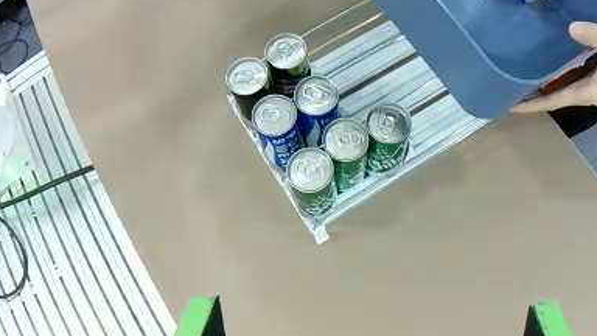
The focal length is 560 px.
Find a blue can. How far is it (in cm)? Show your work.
Pixel: (275, 115)
Opposite edges: (260, 138), (295, 126)
Apparent span = √((295 - 260)² + (138 - 126)²) = 37 px
Actual span ≈ 4.2 cm
Distance = focal length × actual span / apparent span = 560 × 4.2 / 37 = 63.6 cm
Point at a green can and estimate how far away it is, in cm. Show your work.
Pixel: (310, 167)
Opposite edges: (291, 189), (332, 175)
Apparent span = √((332 - 291)² + (189 - 175)²) = 43 px
Actual span ≈ 4.7 cm
Distance = focal length × actual span / apparent span = 560 × 4.7 / 43 = 61.2 cm
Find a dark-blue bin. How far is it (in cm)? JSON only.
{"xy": [476, 7], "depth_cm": 58.5}
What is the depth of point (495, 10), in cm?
58.3
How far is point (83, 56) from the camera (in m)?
0.818
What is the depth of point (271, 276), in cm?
70.5
